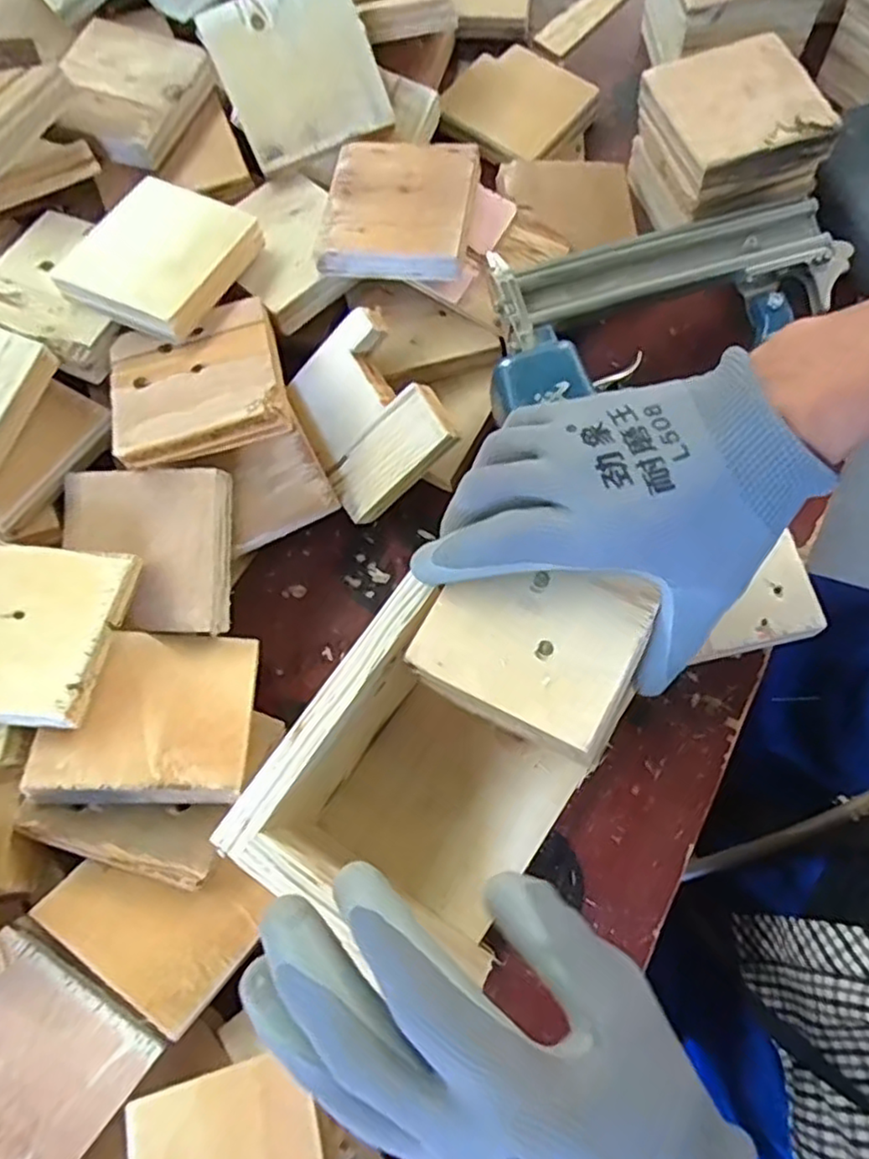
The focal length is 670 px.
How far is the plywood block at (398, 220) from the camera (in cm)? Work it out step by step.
Edges: (325, 212), (470, 212)
Physical span ≈ 8.7 cm
Span in pixels = 470 - 325 = 145 px
Distance from the camera = focal length · physical span / span in pixels = 670 · 8.7 / 145 = 40.2 cm
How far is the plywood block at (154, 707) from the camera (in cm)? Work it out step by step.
Edges: (35, 734), (249, 734)
Physical span ≈ 10.7 cm
Span in pixels = 249 - 35 = 214 px
Distance from the camera = focal length · physical span / span in pixels = 670 · 10.7 / 214 = 33.5 cm
